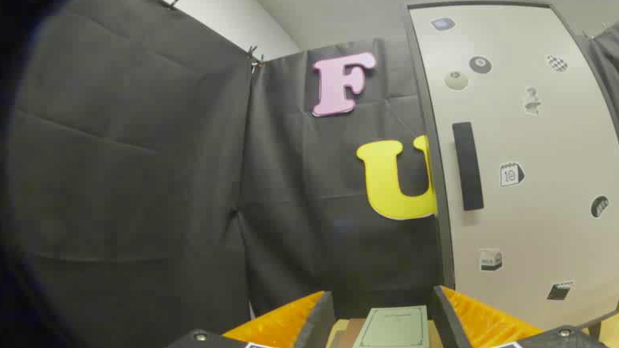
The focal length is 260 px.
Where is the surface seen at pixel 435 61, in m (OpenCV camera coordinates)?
(0.232, -0.253, 0.406)

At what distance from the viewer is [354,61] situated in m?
1.10

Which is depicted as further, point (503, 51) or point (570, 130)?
point (503, 51)

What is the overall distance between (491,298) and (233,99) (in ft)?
4.28

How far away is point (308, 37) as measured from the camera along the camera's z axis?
9.013ft

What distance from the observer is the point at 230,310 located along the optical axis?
86.6cm

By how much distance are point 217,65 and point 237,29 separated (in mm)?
1006

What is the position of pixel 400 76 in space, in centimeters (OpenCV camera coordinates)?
(37.8, -49.5, 99.2)

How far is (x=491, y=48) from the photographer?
1.170 feet

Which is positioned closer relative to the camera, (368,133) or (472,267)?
(472,267)

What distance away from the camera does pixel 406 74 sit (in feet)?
3.22

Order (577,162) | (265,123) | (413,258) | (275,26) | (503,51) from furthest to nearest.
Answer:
(275,26) → (265,123) → (413,258) → (503,51) → (577,162)

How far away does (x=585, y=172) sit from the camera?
0.788 feet

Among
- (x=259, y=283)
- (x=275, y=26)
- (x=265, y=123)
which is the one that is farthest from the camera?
(x=275, y=26)

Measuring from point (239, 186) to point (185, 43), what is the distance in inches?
30.87

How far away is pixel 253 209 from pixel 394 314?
2.406 ft

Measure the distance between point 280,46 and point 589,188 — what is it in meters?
2.86

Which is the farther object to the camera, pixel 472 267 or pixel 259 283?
pixel 259 283

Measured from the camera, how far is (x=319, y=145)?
1054 millimetres

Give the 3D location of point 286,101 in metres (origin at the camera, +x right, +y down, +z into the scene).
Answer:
(-0.125, -0.389, 1.185)

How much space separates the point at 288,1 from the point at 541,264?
2.92 metres

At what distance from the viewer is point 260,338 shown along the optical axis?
9.2 cm

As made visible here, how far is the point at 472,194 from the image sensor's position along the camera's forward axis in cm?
33.8
